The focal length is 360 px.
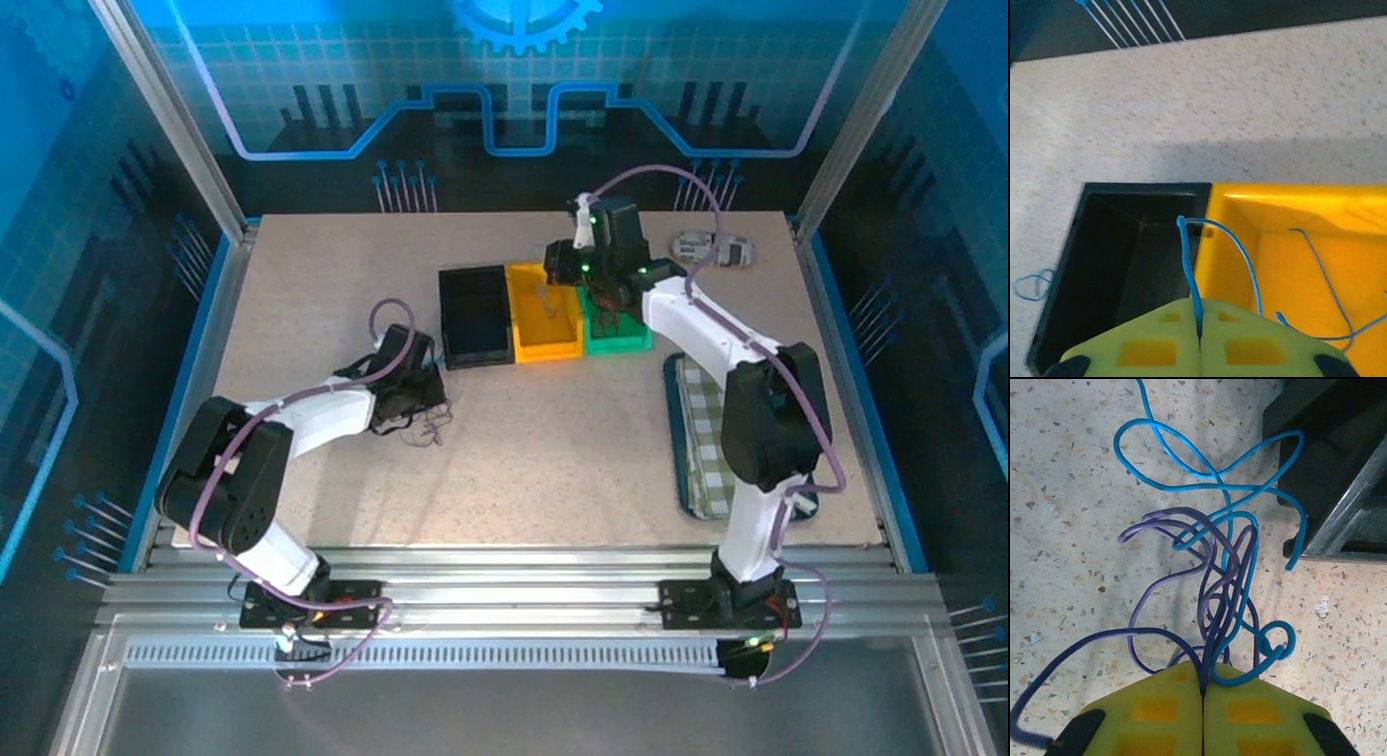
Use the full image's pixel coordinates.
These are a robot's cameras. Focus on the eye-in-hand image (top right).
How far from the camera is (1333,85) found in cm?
31.8

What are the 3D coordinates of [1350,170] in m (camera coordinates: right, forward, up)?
(0.120, 0.282, 0.015)

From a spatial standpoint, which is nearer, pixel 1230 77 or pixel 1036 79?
pixel 1230 77

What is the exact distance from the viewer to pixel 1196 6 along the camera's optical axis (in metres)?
0.380

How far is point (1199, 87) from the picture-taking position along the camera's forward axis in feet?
1.289

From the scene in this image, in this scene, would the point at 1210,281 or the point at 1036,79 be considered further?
the point at 1036,79

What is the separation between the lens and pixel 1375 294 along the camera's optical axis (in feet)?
0.779

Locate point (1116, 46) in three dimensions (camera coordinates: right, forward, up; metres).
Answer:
(-0.114, 0.490, 0.198)

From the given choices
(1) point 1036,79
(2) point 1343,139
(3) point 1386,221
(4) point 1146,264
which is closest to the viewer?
(3) point 1386,221

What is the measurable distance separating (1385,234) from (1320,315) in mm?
70

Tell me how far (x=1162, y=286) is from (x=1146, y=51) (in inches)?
12.10

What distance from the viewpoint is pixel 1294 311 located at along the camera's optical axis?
0.256m

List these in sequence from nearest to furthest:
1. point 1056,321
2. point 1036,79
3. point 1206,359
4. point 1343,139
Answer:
point 1206,359, point 1056,321, point 1343,139, point 1036,79

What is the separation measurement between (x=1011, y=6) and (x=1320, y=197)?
502 mm

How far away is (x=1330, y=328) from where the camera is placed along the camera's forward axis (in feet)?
0.793

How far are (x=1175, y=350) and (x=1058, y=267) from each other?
0.229 meters

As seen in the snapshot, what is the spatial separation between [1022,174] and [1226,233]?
1.183 feet

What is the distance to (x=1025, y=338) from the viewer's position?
0.362 metres

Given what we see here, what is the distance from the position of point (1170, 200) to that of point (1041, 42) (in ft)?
1.388

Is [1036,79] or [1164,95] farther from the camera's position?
[1036,79]

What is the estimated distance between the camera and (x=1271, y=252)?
279 millimetres

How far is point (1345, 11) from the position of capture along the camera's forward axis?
33.0cm

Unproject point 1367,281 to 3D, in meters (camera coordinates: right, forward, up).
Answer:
(0.115, 0.243, -0.064)
